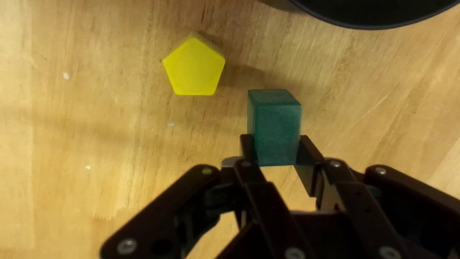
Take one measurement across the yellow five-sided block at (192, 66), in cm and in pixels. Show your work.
Actual size ≈ 3.6 cm
Endpoints: (176, 48), (215, 91)
Apparent size = sqrt((215 - 176)^2 + (91 - 48)^2) = 58 px
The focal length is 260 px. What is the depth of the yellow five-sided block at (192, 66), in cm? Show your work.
Distance = focal length * actual size / apparent size = 260 * 3.6 / 58 = 16.1 cm
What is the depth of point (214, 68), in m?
0.172
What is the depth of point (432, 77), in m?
0.229
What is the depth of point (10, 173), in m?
0.240
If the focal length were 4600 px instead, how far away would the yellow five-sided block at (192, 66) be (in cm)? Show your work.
Distance = focal length * actual size / apparent size = 4600 * 3.6 / 58 = 285.5 cm
